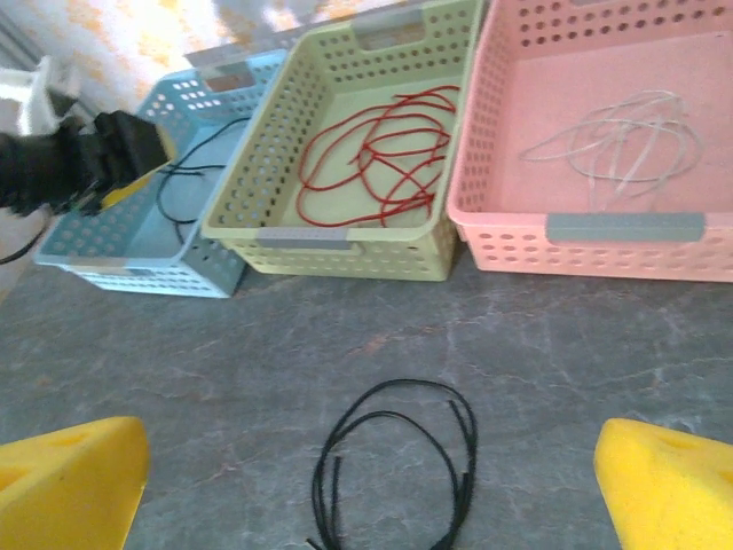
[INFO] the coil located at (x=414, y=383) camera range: 0.330 metres.
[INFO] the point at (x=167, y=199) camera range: 0.568 metres.
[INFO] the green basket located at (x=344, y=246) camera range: 0.326 metres.
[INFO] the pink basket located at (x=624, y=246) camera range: 0.281 metres.
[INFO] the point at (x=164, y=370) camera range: 0.424 metres.
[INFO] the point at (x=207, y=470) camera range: 0.354 metres.
